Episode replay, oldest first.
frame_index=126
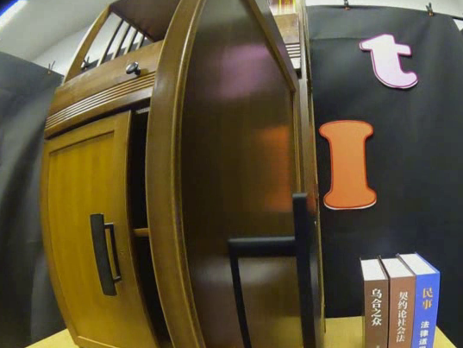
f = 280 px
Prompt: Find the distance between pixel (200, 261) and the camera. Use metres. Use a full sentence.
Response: Pixel (200, 261) has a depth from the camera of 0.104 metres.

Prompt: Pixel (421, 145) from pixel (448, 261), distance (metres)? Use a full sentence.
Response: Pixel (421, 145) and pixel (448, 261) are 0.352 metres apart.

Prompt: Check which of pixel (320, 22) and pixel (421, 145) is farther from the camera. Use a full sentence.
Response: Of pixel (320, 22) and pixel (421, 145), the one sitting further away is pixel (320, 22).

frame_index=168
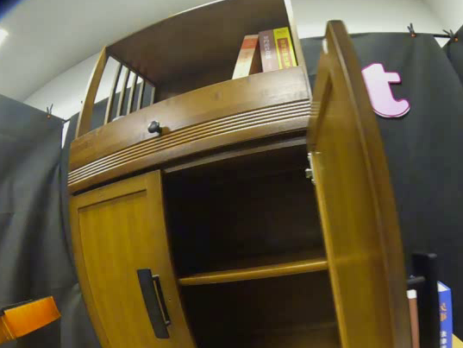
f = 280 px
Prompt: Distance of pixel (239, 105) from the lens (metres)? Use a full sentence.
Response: The estimated depth of pixel (239, 105) from the camera is 0.472 metres.

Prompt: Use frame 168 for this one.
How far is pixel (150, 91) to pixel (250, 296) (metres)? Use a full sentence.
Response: The distance of pixel (150, 91) from pixel (250, 296) is about 0.961 metres.

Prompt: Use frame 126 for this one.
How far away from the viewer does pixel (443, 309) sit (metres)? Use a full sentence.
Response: Pixel (443, 309) appears at a camera distance of 0.468 metres.

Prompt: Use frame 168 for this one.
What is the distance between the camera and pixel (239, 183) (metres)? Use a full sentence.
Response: The depth of pixel (239, 183) is 0.858 metres.

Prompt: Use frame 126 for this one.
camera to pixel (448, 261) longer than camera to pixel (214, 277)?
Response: yes

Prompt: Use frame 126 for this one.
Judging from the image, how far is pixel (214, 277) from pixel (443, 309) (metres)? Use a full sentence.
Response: The straight-line distance between pixel (214, 277) and pixel (443, 309) is 0.730 metres.

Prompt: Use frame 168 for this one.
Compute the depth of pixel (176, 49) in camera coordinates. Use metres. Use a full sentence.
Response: From where the picture was taken, pixel (176, 49) is about 0.828 metres away.

